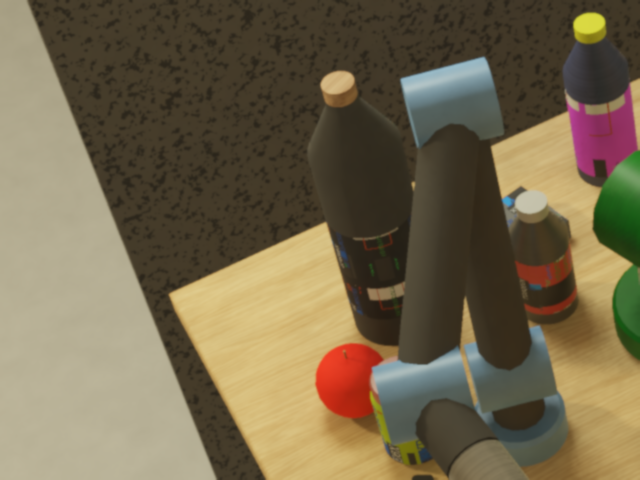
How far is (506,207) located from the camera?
1.988 metres

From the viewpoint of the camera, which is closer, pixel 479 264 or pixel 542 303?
pixel 479 264

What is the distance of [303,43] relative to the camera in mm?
2151

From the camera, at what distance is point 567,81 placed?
76.23 inches

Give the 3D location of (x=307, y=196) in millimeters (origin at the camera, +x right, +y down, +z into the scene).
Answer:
(-15, -51, 2295)

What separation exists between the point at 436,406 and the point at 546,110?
0.924 m

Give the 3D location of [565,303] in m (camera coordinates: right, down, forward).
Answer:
(0.238, 0.061, 1.889)

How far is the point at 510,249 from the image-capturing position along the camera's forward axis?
5.457 feet

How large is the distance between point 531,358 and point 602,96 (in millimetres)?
332

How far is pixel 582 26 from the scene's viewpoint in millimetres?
1900

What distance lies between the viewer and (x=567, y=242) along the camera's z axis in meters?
1.849

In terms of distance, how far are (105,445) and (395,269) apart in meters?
1.339

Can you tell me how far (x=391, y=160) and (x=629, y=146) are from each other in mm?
334

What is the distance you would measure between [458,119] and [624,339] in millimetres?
389

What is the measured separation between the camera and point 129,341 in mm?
3236

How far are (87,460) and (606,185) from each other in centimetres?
149.8

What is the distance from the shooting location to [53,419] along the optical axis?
10.334 ft

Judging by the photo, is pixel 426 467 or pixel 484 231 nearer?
pixel 484 231

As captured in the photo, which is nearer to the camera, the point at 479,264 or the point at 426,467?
the point at 479,264

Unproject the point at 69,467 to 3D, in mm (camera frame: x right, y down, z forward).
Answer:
(-394, 358, 3073)

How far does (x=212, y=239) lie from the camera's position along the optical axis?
2.277m
